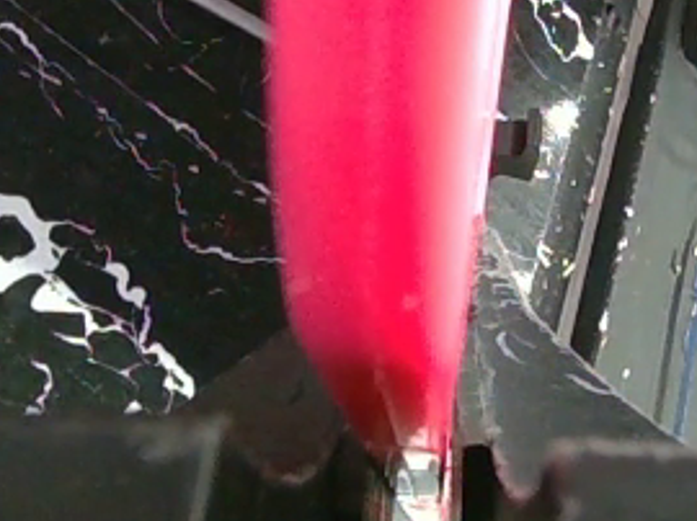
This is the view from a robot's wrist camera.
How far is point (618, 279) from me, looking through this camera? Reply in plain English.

Its depth is about 39.2 centimeters.

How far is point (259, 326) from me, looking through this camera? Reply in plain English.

Its depth is about 27.8 centimeters.

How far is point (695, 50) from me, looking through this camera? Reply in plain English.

Its depth is about 43.9 centimeters.

